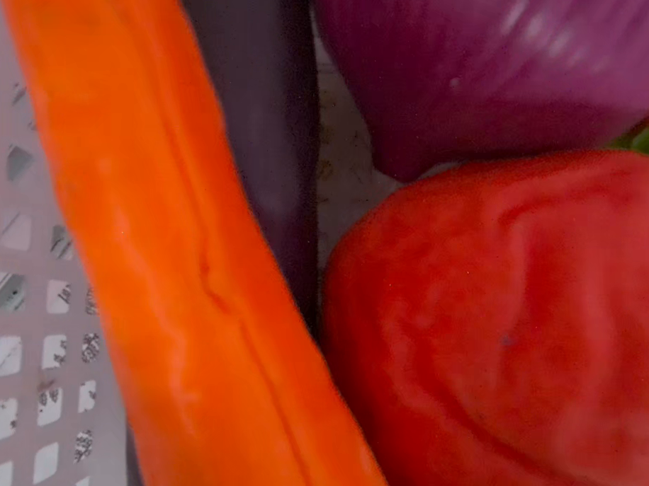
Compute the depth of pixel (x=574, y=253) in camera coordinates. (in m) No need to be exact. 0.07 m
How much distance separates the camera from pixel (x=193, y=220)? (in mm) 61 mm
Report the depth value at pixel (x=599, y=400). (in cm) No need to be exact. 7 cm
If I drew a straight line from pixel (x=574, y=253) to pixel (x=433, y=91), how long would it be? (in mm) 31 mm
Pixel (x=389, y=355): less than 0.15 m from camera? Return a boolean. true
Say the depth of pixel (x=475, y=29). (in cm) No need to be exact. 7 cm
